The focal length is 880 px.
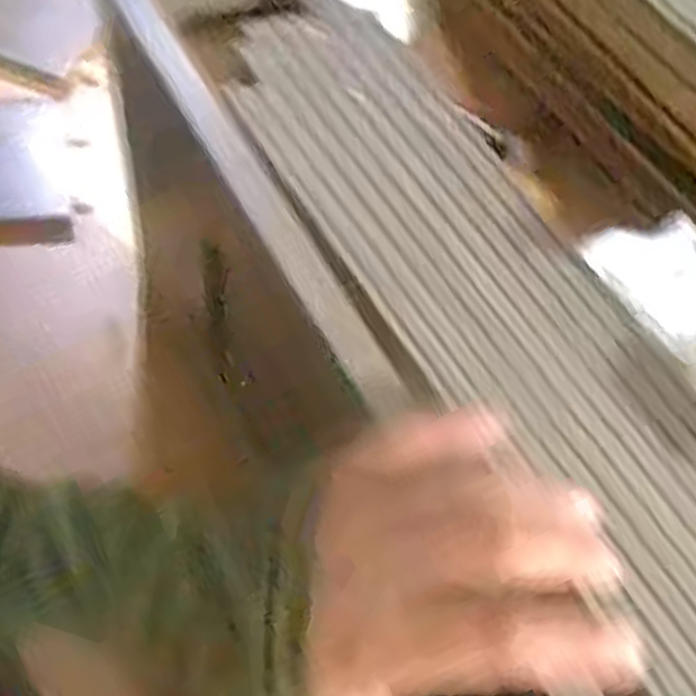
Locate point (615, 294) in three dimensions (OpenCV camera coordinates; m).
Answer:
(0.173, -0.035, 0.624)

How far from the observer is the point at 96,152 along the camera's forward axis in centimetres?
68.9

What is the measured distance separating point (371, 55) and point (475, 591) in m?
0.53

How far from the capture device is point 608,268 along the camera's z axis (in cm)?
62.8

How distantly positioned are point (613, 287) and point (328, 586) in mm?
407

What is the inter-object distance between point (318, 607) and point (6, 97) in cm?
56.3

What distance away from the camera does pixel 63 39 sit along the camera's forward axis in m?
0.70

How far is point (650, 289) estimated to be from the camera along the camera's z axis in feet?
2.02

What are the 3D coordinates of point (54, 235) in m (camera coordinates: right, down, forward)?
(-0.218, -0.083, 0.629)

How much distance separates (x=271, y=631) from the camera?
0.28 m

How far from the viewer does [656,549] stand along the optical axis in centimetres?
54.2

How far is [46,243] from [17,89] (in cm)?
15.3

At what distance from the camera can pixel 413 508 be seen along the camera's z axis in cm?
28.5

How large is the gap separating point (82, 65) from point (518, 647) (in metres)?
0.59

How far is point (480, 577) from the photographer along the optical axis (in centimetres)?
27.6

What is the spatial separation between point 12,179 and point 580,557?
1.766ft

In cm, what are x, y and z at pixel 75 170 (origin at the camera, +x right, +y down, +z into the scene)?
(-21.8, -14.2, 68.1)

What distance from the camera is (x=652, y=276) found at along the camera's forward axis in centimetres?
61.7
